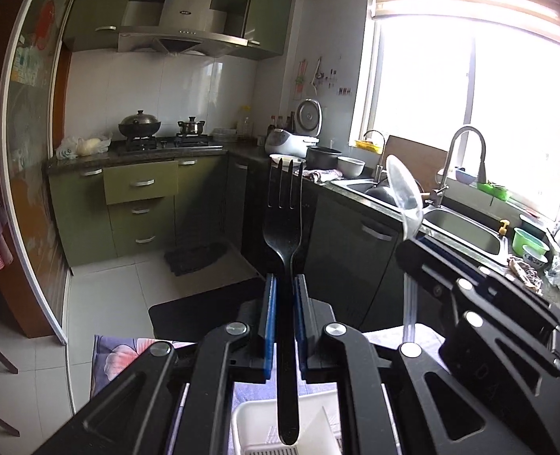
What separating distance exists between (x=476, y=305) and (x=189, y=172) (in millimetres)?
1634

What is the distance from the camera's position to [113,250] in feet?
4.611

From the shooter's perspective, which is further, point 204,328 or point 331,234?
point 204,328

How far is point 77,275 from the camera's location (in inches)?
49.80

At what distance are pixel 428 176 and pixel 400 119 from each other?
0.481 m

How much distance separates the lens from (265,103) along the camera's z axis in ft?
6.437

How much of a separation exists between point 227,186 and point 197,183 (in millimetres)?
232

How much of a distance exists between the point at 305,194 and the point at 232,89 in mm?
1518

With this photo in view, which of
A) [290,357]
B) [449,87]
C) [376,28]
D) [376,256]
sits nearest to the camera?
[290,357]

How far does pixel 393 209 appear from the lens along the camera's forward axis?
825mm

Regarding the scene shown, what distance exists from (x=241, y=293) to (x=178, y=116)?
1510mm

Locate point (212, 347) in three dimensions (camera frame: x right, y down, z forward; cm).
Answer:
(-2.2, 3.9, 7.1)

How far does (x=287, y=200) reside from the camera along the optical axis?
0.150 m

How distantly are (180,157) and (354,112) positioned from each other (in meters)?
1.171

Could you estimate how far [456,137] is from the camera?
0.818 m

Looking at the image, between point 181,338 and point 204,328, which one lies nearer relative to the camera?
point 181,338

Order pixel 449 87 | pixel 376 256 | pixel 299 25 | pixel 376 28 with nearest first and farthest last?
pixel 376 256 < pixel 449 87 < pixel 376 28 < pixel 299 25

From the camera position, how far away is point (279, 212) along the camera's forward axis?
0.483ft

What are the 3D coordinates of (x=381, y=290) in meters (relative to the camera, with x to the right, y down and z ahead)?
(0.387, 0.241, 0.845)

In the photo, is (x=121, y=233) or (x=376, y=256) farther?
(x=121, y=233)

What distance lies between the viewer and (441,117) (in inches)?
42.40

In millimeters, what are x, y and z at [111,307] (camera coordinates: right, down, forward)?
(-1011, 483, 1144)

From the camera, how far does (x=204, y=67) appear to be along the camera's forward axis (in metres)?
1.702
